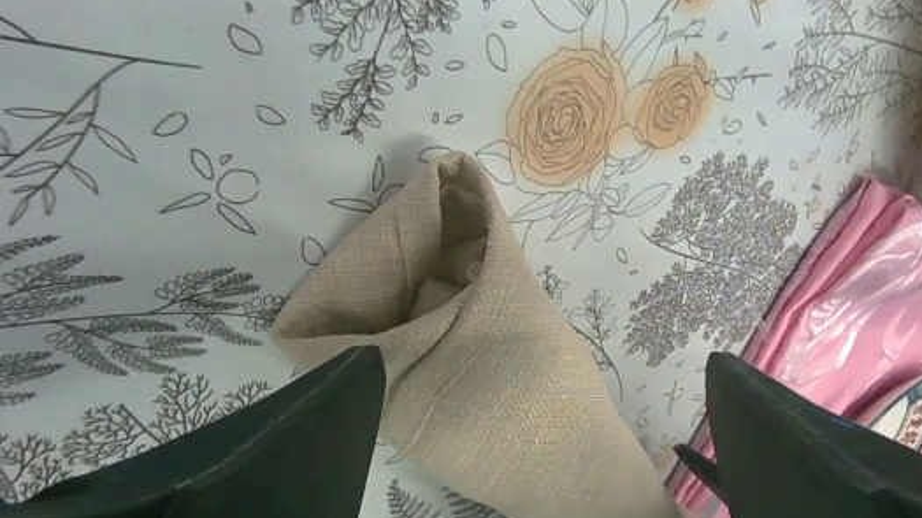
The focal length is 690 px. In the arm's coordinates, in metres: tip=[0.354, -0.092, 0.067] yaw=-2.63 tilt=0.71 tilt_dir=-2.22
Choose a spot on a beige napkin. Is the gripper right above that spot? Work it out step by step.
Beige napkin: pixel (501, 408)
Spot straight below the gripper: (494, 324)
Error right in the image ≈ -0.002 m
Error up in the image ≈ -0.023 m
Image right, in the arm's axes = (cos(yaw), sin(yaw)) = (cos(-2.63), sin(-2.63)) = (-0.872, -0.490)
Image up, in the arm's axes = (-sin(yaw), cos(yaw)) = (0.490, -0.872)
Move = error right · image right + error up · image up = -0.002 · (-0.872, -0.490) + (-0.023) · (0.490, -0.872) = (-0.010, 0.021) m
New position = tip + move = (0.354, -0.092) + (-0.010, 0.021) = (0.344, -0.071) m
Distance to move = √((-0.010)² + 0.021²) = 0.023 m
Lined up (within 0.02 m)? 0.023 ≥ 0.02, so no
